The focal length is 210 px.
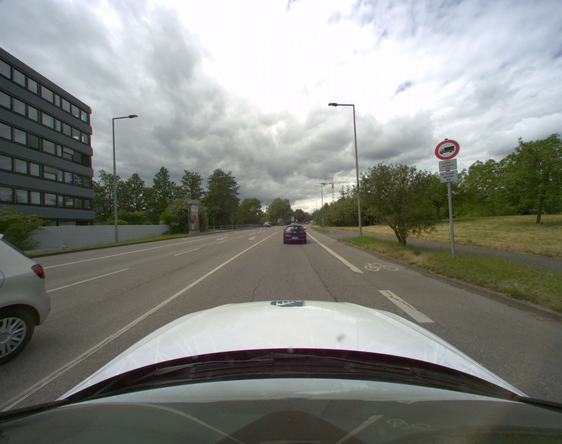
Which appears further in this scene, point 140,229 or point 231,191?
point 231,191

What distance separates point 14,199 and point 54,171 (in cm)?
619

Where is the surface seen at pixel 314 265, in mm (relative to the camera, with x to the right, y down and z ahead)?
(1036, 1582, 7509)

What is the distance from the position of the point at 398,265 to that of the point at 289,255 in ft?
15.0

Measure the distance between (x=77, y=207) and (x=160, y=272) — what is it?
3589 cm

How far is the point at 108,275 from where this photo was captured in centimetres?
669

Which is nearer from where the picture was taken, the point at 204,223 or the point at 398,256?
the point at 398,256

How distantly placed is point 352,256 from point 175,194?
180 ft

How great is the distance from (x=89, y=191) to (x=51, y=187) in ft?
19.6

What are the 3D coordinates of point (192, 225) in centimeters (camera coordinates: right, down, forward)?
(-1299, 69, 2962)

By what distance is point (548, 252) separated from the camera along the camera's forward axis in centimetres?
718

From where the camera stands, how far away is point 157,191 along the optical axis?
5636cm

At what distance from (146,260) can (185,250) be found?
140 inches

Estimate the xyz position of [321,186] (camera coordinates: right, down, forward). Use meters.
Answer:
(8.93, -8.37, 51.46)

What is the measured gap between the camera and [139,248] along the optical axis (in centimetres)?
1444

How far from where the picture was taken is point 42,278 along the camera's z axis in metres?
2.81

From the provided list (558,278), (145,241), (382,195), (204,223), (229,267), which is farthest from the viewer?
(204,223)

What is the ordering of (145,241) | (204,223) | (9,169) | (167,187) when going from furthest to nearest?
(167,187)
(204,223)
(9,169)
(145,241)

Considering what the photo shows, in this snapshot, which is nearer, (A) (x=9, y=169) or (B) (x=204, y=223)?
(A) (x=9, y=169)

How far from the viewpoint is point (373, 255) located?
9.36m

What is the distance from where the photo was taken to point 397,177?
783cm

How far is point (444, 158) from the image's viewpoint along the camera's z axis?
6.35 metres

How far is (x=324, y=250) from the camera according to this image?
1165cm
